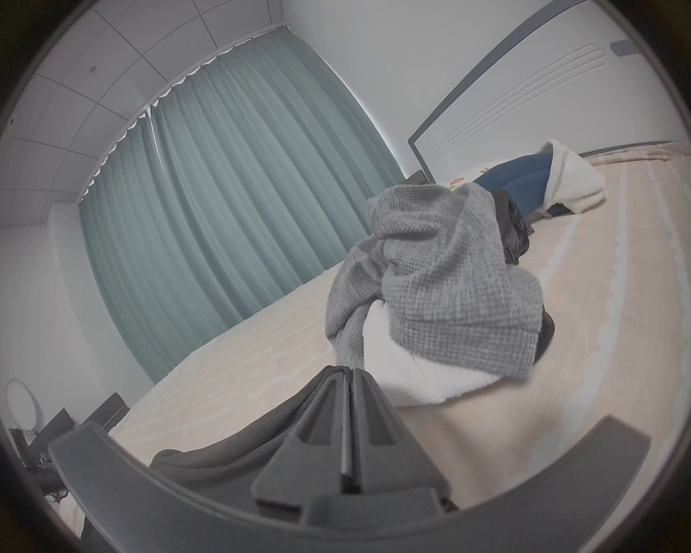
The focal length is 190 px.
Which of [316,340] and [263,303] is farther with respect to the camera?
[263,303]

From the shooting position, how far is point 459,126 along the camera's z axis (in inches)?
24.15

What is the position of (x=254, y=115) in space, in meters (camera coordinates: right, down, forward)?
(-0.712, -1.278, 1.094)

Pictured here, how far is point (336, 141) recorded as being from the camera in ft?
4.066

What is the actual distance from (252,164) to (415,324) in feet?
5.097

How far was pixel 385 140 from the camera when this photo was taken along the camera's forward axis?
1226mm

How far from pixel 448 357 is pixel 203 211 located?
1.675m

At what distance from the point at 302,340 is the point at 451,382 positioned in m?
0.278

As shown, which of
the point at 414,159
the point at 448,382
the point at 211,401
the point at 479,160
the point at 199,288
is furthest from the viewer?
the point at 199,288

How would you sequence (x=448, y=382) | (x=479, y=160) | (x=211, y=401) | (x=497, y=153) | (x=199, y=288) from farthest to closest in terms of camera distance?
(x=199, y=288)
(x=479, y=160)
(x=497, y=153)
(x=211, y=401)
(x=448, y=382)

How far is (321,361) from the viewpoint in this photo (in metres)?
0.226

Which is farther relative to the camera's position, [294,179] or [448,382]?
[294,179]

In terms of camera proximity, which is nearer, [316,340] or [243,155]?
[316,340]

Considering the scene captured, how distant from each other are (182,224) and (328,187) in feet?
3.967

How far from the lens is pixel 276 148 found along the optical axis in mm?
1174

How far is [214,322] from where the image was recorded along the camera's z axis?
1.334m

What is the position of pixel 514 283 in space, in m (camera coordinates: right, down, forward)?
(0.092, 0.004, 0.079)

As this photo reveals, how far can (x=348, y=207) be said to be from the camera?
1325 mm

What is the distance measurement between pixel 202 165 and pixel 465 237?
178.4 centimetres

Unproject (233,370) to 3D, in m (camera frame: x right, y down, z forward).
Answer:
(-0.246, 0.206, 0.349)

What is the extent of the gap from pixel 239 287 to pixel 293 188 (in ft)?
2.755

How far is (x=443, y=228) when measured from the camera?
0.393ft

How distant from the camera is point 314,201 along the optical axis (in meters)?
1.280
